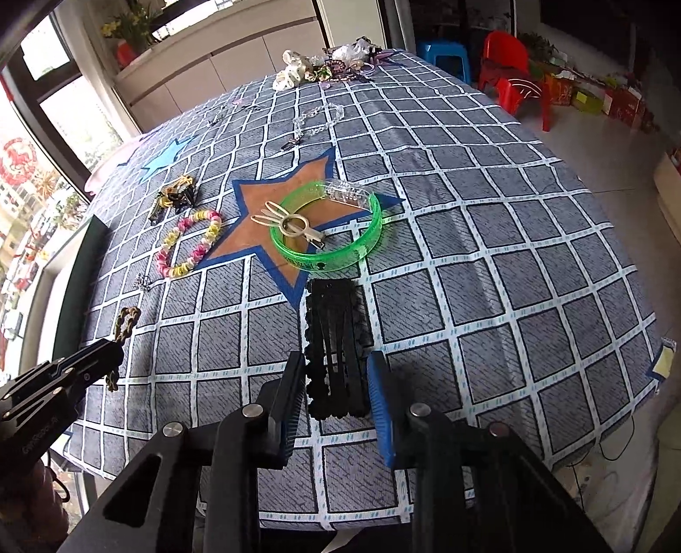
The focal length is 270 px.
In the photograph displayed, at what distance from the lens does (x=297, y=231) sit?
17.6cm

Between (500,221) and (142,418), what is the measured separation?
291 millimetres

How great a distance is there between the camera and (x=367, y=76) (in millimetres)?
360

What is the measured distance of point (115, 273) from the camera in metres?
0.223

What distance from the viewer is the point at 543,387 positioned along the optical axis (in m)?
0.104

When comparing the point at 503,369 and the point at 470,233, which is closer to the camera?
the point at 503,369

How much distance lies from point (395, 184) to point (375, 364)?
0.141 metres

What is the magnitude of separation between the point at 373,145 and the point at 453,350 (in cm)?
19.6

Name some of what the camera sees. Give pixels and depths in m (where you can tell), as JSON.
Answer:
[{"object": "green bangle", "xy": [329, 240]}, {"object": "black hair clip", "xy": [335, 344], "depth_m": 0.128}]

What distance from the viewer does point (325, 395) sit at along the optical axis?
0.113 metres

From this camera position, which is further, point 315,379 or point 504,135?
point 504,135

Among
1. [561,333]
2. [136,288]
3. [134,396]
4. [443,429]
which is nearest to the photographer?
[443,429]

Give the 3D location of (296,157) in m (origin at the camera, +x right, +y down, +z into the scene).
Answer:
(-0.042, -0.118, 0.244)

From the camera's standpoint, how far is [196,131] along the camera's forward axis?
1.247 feet

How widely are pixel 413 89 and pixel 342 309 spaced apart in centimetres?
34.1

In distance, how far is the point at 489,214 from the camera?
0.165m

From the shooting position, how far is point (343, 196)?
190 millimetres

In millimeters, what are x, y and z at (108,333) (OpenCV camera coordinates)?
(-221, 50, 180)
